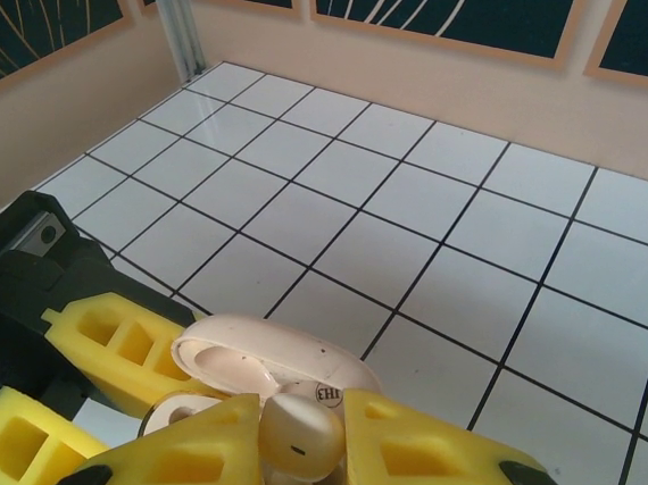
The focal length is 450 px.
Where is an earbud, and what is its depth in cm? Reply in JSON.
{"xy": [298, 428], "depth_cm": 8.6}
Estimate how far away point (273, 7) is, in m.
0.654
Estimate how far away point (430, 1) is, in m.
0.512
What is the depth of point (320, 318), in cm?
42.7
